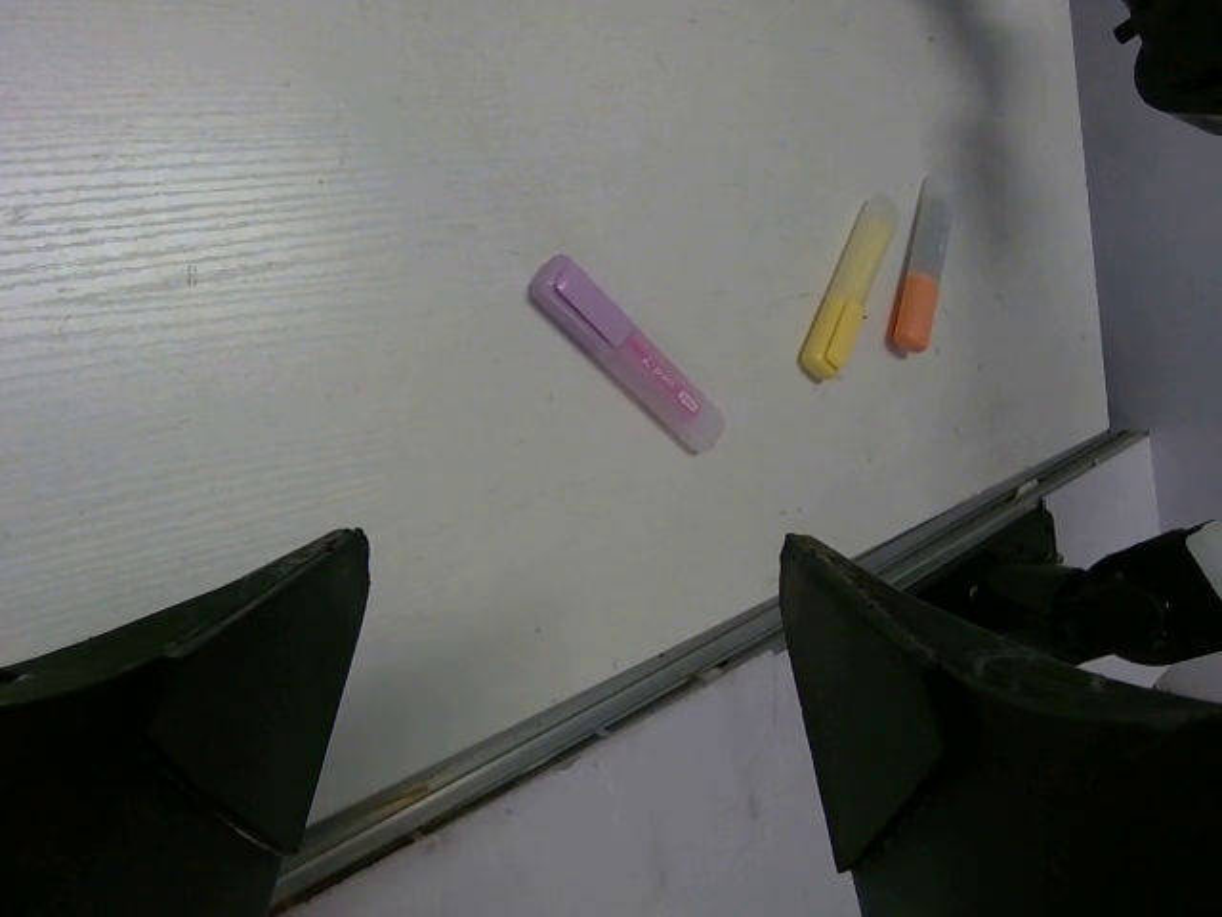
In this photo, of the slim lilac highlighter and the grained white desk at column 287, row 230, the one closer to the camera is the grained white desk.
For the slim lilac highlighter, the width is 23 mm.
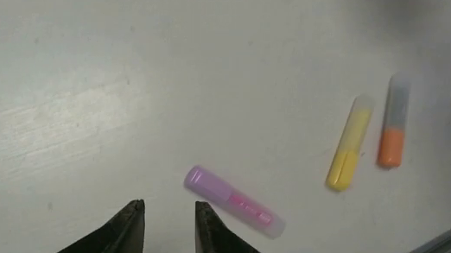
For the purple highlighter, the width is 25 mm.
